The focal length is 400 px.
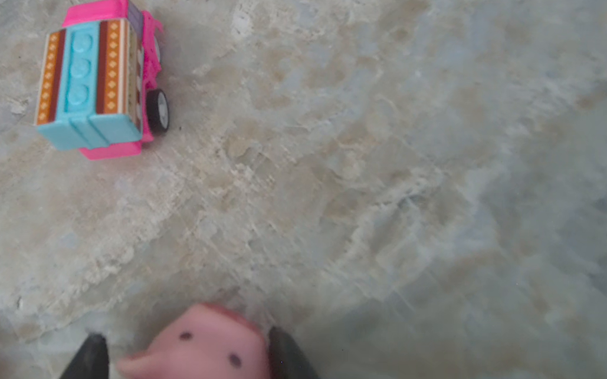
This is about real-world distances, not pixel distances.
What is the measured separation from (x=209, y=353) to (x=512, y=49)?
0.376 feet

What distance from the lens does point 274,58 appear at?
0.421 ft

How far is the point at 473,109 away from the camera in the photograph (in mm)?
126

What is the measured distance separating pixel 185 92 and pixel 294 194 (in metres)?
0.047

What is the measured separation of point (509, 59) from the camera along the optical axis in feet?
0.428

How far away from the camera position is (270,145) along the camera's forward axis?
0.121 metres

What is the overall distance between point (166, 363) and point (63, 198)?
0.063 metres

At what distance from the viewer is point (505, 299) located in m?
0.114

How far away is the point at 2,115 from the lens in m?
0.119

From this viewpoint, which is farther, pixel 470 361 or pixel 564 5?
pixel 564 5

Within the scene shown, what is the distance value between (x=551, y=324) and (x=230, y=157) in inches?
3.28

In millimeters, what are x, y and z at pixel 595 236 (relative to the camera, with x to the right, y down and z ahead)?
(65, 9, 119)

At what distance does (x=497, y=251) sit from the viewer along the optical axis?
117 mm

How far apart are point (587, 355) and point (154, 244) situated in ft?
0.336

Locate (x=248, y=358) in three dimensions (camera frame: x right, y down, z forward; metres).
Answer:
(-0.013, 0.034, 0.091)

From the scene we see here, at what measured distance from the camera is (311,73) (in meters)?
0.127

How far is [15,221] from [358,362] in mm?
106

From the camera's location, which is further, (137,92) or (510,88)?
(510,88)

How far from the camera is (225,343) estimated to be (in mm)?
91

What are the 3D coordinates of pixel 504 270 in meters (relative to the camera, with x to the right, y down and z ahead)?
(0.045, 0.017, 0.116)
